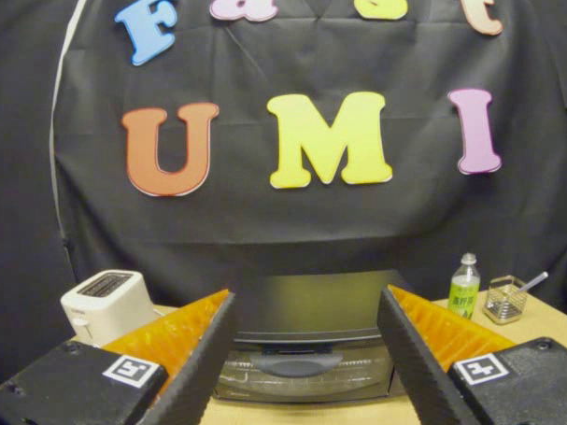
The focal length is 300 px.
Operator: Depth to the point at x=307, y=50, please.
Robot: 0.792 m
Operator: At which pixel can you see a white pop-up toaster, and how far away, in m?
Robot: x=107, y=304, 0.470 m
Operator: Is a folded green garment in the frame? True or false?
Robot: false
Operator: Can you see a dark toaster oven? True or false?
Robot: true
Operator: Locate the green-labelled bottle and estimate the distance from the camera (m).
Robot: x=465, y=287, 0.513 m
